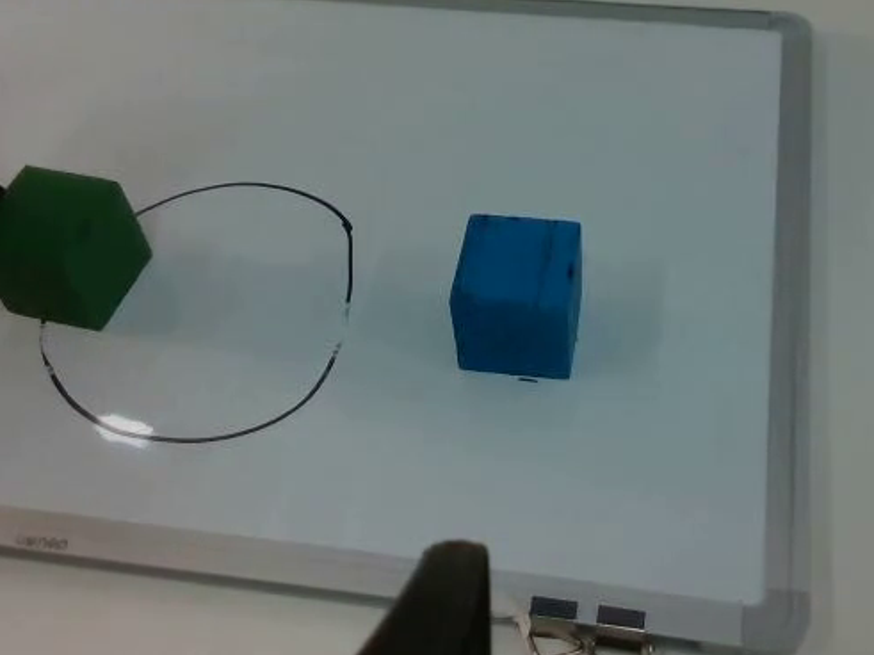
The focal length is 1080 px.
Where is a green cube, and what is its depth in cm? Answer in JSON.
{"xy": [61, 248], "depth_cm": 45.9}
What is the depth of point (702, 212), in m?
0.535
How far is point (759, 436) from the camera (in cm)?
44.8
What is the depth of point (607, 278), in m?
0.508
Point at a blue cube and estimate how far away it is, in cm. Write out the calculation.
Pixel: (518, 298)
Opposite edges: (510, 374), (522, 218)
Apparent span = sqrt((522 - 510)**2 + (374 - 218)**2) = 156 px
Physical span ~ 6.7 cm
Depth = focal length * physical span / apparent span = 1080 * 6.7 / 156 = 46.4 cm
